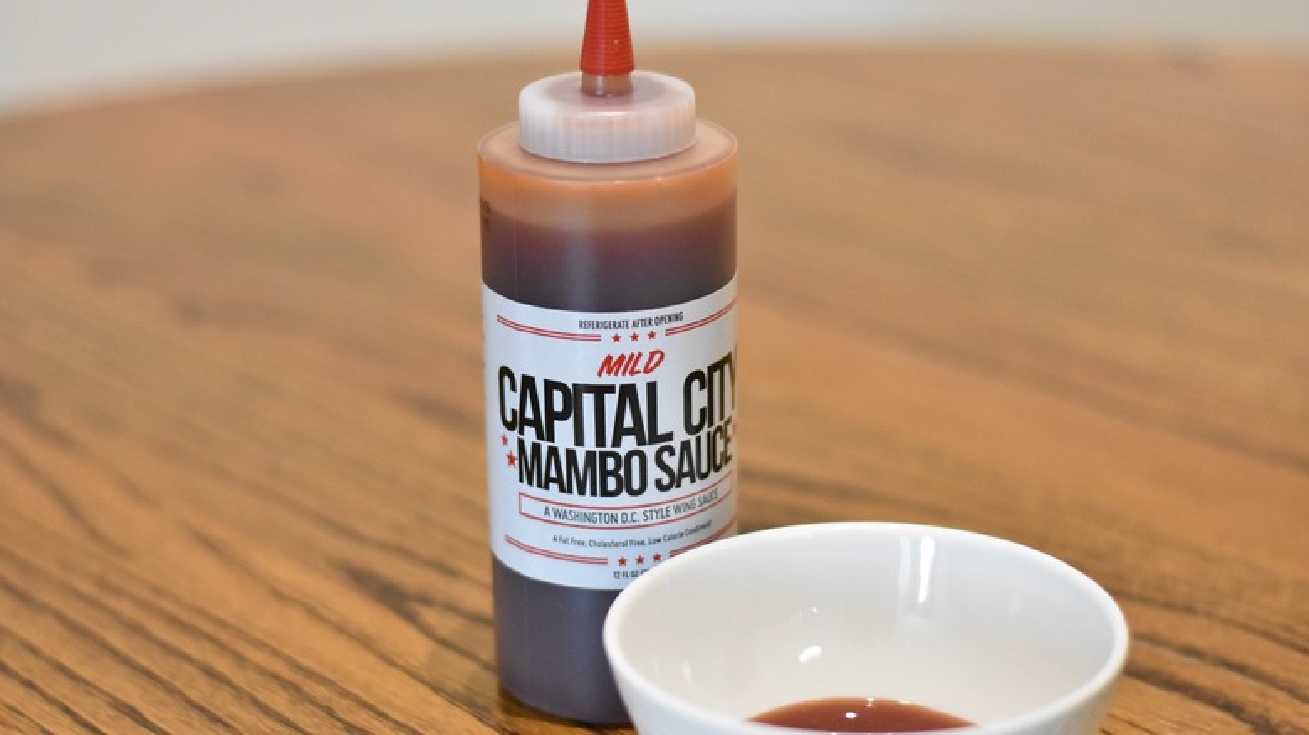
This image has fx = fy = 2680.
Distance from the white flip cap @ [606, 119] to the bottle label @ [610, 435]? A rough figure will do. -> 72mm
Depth estimate for the white flip cap @ [606, 119], please. A rough figure will do. -> 602mm
What is the depth value of the surface at [563, 336]? A rough figure will do. -> 608mm
Tell me which of the bottle label @ [610, 435] and the surface at [1185, 415] sits nearer to the lens. -> the bottle label @ [610, 435]
